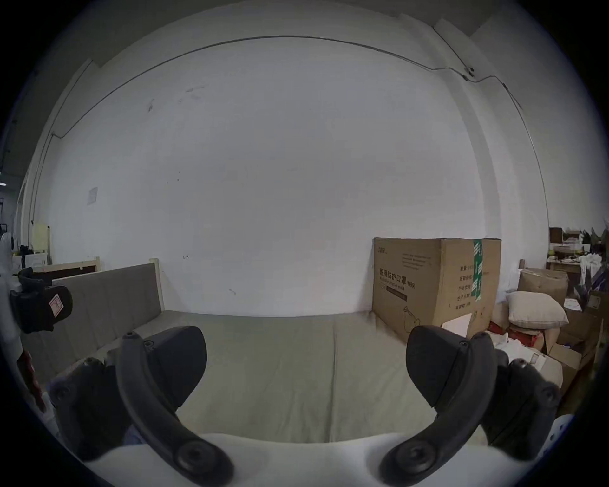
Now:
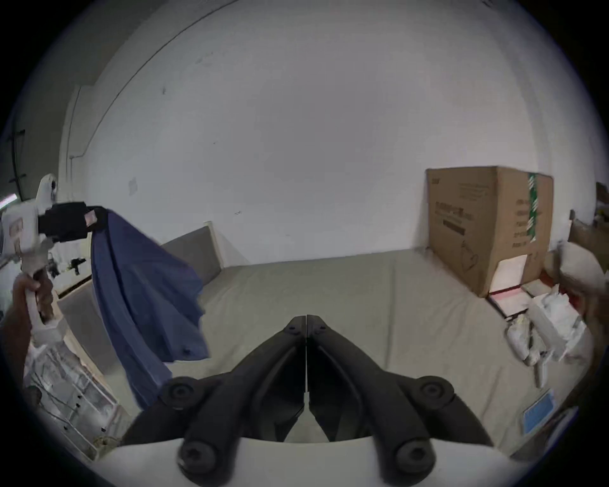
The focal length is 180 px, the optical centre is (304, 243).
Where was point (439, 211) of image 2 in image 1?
[383, 277]
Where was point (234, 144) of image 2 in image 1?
[196, 186]
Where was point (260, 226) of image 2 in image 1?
[205, 275]
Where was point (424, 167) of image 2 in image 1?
[373, 236]
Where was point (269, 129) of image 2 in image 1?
[232, 179]
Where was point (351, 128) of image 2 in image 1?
[309, 193]
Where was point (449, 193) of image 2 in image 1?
[394, 261]
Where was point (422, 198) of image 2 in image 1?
[367, 264]
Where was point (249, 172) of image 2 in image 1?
[203, 218]
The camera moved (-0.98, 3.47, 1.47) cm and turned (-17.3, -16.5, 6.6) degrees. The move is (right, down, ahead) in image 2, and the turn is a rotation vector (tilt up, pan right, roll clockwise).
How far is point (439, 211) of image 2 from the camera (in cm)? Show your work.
In image 1: (383, 277)
Lens distortion: too large to triangulate
Depth ≈ 81.8 cm
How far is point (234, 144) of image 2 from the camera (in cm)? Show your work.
In image 1: (196, 186)
Lens distortion: too large to triangulate
Depth ≈ 103.9 cm
